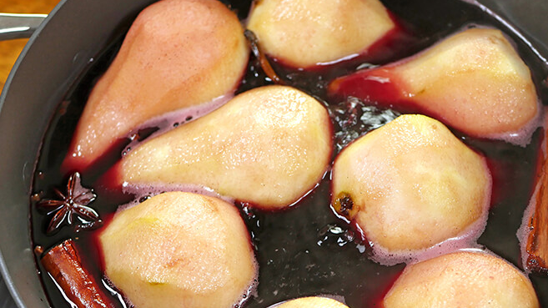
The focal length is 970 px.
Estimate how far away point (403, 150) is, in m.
0.414
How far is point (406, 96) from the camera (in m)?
0.453
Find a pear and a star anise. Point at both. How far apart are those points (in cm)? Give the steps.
Pear: at (243, 149), depth: about 42.4 cm
Star anise: at (72, 206), depth: about 42.4 cm
Difference across the image: about 7.9 cm
Depth difference = 42.4 - 42.4 = 0.0 cm
Total distance = sqrt(difference across the image^2 + depth difference^2) = sqrt(7.9^2 + 0.0^2) = 7.9 cm
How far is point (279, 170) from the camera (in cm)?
42.1
